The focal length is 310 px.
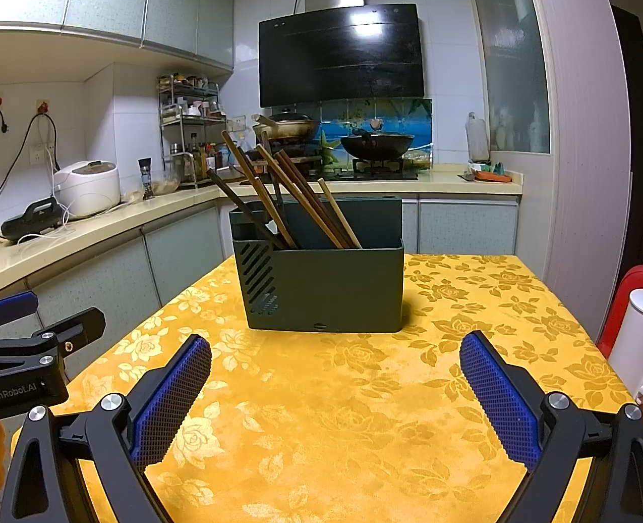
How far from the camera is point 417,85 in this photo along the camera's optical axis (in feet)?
4.119

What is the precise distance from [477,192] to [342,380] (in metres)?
0.917

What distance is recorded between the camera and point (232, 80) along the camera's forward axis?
5.164 ft

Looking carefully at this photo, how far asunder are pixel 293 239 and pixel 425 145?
1349 mm

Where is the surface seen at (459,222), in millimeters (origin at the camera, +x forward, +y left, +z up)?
(1026, -491, 137)

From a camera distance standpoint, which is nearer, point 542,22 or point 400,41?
point 542,22

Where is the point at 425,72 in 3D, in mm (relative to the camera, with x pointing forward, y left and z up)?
(1319, -526, 968)

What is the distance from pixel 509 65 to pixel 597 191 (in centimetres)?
63.5

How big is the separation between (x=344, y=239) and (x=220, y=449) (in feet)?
0.843

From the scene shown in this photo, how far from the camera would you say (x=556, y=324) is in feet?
1.106

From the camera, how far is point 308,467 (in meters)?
0.208

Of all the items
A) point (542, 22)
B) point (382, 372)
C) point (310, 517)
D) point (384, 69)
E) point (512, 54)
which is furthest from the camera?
point (384, 69)

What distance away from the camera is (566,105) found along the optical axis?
0.570 meters

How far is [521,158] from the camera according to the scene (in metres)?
0.906

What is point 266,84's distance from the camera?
1423mm

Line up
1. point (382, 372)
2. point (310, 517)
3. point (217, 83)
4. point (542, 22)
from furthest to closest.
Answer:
1. point (217, 83)
2. point (542, 22)
3. point (382, 372)
4. point (310, 517)

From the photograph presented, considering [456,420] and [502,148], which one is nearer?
[456,420]

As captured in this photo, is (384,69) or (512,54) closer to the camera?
(512,54)

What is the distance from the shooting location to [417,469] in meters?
0.195

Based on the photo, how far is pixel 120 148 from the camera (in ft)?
3.545

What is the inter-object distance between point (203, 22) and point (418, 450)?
6.092ft

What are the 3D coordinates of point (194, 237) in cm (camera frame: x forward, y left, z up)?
(110.8, 48.2, 9.0)

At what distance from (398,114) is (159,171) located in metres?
1.240
